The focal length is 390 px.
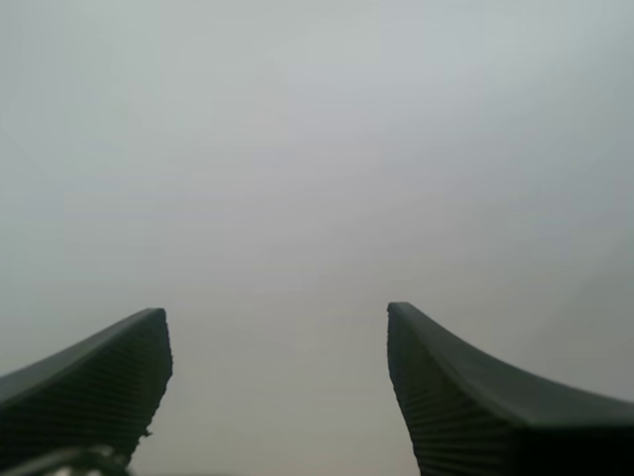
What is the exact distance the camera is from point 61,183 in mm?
435

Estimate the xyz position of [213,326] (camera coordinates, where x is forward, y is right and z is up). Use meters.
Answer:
(0.458, -0.132, -0.107)

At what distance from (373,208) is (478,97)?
6.53 inches

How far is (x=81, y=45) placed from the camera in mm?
415

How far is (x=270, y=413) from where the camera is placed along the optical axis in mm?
478

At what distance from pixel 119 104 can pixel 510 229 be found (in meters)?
0.464

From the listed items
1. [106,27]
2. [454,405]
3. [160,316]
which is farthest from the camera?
[106,27]

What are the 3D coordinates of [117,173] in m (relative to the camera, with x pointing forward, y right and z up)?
(0.431, -0.233, 0.072)

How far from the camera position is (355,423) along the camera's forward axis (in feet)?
1.578

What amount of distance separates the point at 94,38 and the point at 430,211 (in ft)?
1.359

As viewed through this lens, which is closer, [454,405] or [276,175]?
[454,405]

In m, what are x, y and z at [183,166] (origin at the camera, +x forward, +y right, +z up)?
(0.430, -0.157, 0.079)

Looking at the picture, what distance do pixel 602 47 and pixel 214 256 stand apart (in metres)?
0.483

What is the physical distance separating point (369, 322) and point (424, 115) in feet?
0.801

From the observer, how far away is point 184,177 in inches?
16.98

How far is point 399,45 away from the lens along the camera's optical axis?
41.1 centimetres

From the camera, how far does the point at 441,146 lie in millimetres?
424

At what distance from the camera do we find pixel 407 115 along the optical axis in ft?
1.383

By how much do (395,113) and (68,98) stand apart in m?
0.364

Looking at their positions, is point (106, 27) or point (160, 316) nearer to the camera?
point (160, 316)

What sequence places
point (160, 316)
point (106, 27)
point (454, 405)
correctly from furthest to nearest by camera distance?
point (106, 27), point (160, 316), point (454, 405)

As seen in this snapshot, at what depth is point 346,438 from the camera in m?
0.485

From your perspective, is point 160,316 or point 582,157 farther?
point 582,157
